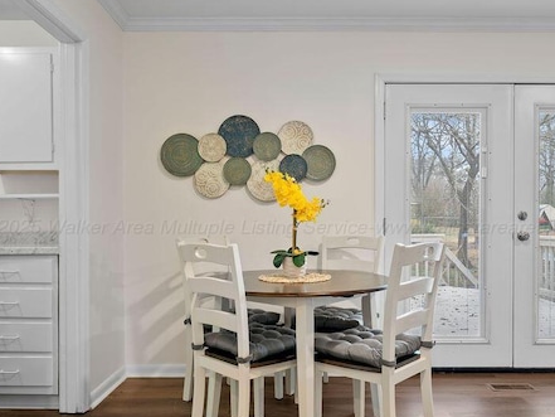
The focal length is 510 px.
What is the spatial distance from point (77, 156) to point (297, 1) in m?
1.63

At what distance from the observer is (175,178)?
3544 mm

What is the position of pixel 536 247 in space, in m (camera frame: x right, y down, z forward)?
(1.77, 0.27, 3.41)

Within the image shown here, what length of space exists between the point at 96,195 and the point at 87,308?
2.14 ft

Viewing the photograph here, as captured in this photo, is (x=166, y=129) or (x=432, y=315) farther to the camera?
(x=166, y=129)

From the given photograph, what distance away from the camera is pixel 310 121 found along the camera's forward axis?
3517 millimetres

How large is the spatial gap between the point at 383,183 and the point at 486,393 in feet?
4.83

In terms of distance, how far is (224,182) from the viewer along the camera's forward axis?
3508mm

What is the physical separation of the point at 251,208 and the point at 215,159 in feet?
1.34

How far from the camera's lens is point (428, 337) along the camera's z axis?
225 cm

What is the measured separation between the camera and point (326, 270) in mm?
3174

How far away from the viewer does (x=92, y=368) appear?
2975mm

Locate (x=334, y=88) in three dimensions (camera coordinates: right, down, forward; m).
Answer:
(0.39, -0.81, 3.52)

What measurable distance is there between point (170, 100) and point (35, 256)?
136 centimetres

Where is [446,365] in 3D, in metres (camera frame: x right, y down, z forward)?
(1.16, 1.08, 3.44)

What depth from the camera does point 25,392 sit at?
287cm

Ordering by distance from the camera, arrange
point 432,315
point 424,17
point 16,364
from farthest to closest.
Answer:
point 424,17, point 16,364, point 432,315

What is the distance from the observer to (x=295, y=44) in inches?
139

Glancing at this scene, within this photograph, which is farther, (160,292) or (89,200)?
(160,292)

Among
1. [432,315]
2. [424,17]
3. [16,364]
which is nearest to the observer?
[432,315]

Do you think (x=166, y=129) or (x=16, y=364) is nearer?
(x=16, y=364)

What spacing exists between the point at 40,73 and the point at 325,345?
2272mm

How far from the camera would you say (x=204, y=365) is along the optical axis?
229cm
